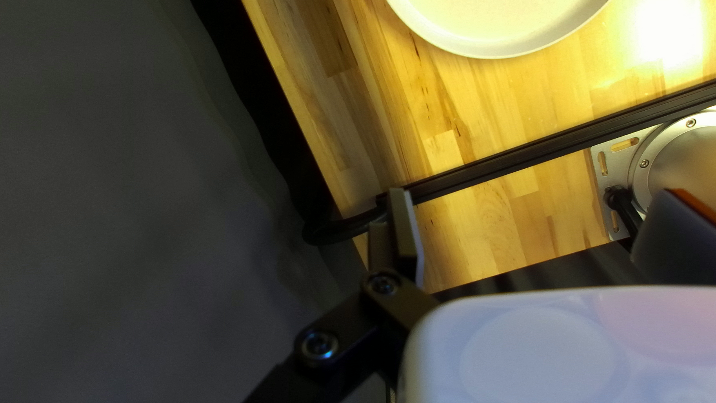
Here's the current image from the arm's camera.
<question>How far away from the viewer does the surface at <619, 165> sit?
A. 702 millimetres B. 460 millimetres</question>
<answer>B</answer>
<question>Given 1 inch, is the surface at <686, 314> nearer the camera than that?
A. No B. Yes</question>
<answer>A</answer>
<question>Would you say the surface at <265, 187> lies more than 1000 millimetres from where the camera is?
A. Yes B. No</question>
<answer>B</answer>
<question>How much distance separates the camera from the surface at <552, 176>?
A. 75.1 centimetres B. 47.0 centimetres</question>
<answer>B</answer>
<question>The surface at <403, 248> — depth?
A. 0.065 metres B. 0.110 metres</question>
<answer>B</answer>
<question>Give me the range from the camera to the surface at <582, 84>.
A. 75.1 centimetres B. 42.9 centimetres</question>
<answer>B</answer>
